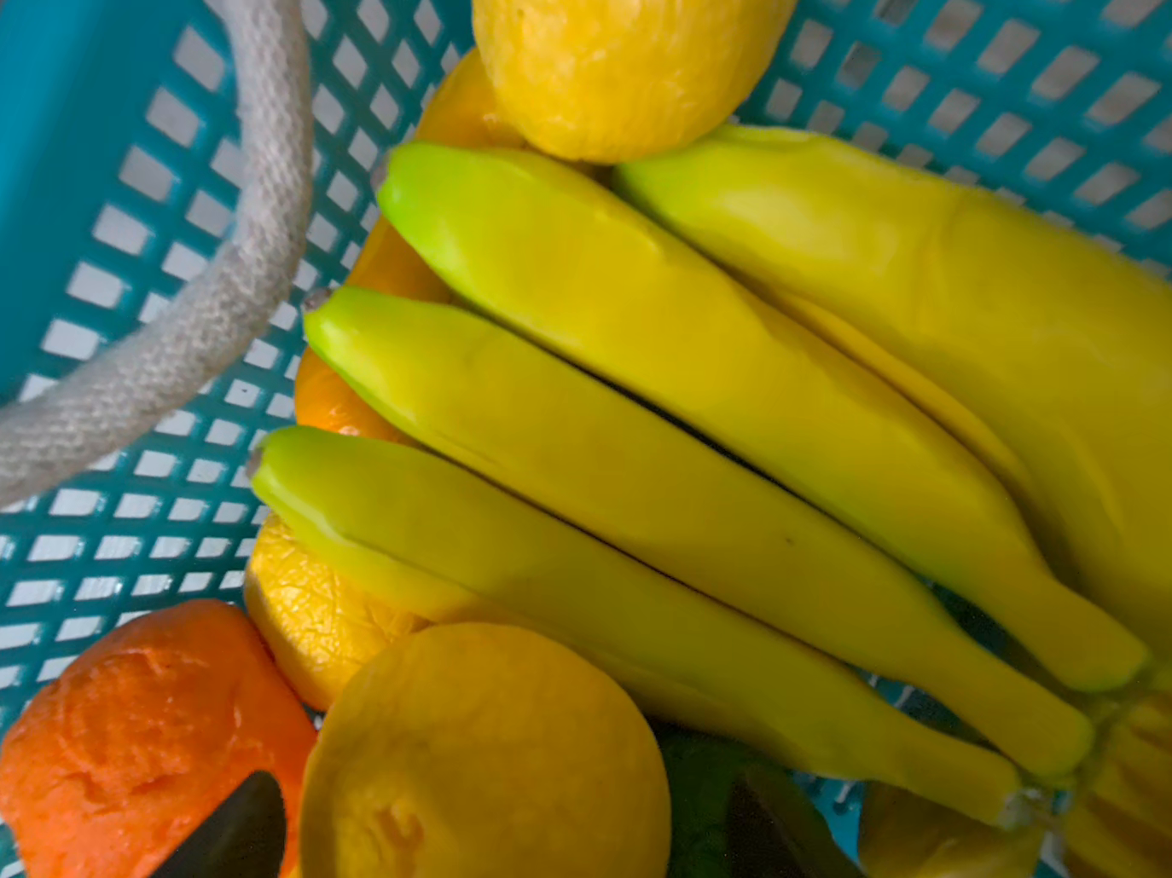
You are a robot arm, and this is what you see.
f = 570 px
To push the bananas away from the orange toy fruit at pixel (129, 741), which side of the bananas does my hand go on, left or right, from the camera's view?
left
If the image were cropped to keep only x >= width / 2, would the orange toy fruit at pixel (129, 741) be cut out?
yes
A robot reported the bananas as the more distant object compared with the round yellow fruit at pixel (483, 847). Was that report accurate?
yes
